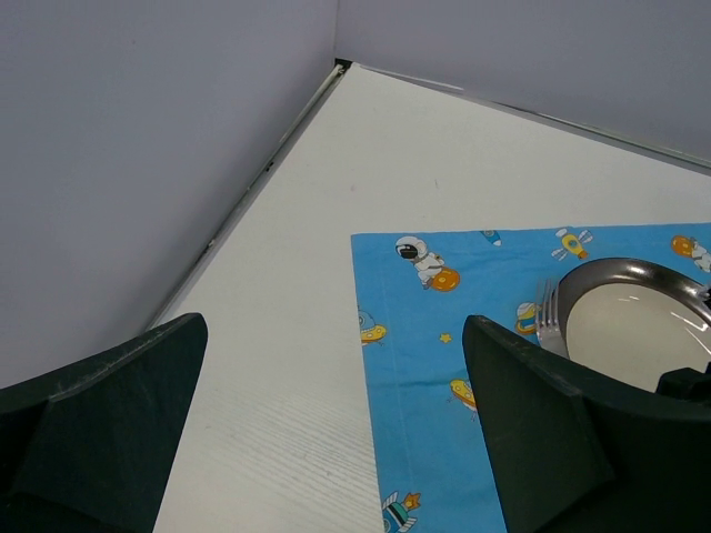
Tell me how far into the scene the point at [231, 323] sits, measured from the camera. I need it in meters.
roughly 0.430 m

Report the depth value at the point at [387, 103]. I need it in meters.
roughly 0.638 m

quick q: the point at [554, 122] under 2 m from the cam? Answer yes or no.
yes

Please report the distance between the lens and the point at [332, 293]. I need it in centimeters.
roughly 45.4 cm

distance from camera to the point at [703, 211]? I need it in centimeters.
roughly 55.3 cm

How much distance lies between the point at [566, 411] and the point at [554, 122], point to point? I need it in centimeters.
roughly 67.4 cm

